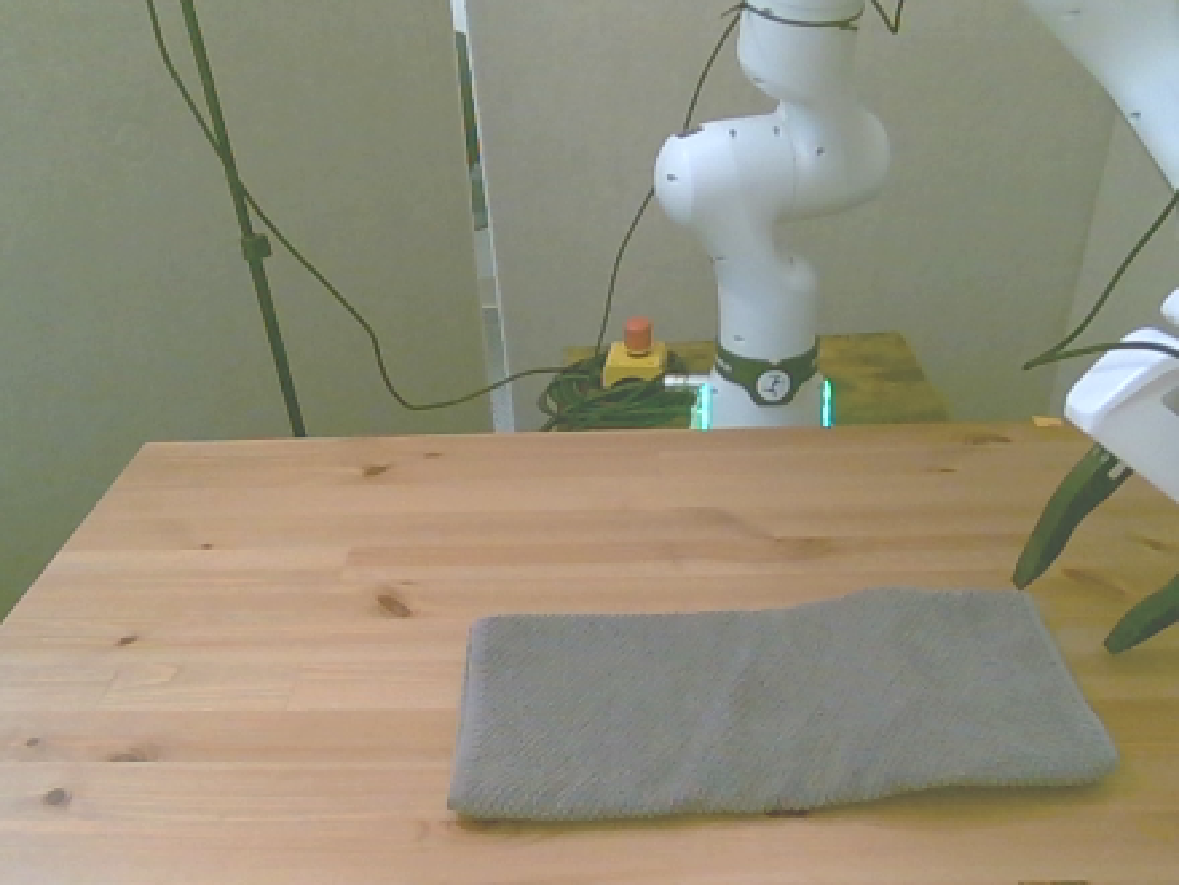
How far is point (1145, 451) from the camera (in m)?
0.62
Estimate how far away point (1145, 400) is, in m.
0.60
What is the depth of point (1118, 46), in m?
0.71
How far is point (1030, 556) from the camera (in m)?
0.66
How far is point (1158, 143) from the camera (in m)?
0.73
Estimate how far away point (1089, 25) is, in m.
0.70
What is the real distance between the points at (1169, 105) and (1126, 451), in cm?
27.5
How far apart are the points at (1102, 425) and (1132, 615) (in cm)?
15.2
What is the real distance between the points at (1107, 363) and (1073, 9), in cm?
25.6
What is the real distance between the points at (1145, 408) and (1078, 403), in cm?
3.6
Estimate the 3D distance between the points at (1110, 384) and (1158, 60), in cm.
27.6
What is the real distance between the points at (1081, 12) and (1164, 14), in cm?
6.0
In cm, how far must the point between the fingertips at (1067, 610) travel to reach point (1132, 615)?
4.6
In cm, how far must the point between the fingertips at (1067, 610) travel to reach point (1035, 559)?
5.2
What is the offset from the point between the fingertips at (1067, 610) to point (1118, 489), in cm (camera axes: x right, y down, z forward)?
1.1, -7.8, -4.6
